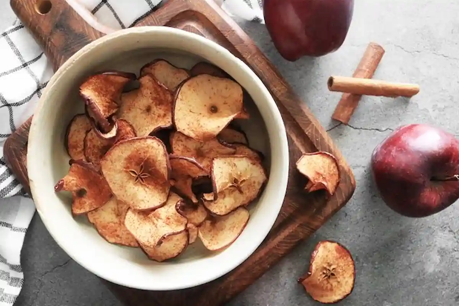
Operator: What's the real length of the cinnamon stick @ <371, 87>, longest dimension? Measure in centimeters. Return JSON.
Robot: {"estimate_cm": 8.5}
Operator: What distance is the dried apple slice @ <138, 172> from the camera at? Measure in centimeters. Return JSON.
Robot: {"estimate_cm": 65.7}
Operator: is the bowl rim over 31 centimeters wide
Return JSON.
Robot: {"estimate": false}
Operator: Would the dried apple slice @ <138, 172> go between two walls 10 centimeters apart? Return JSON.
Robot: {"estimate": true}
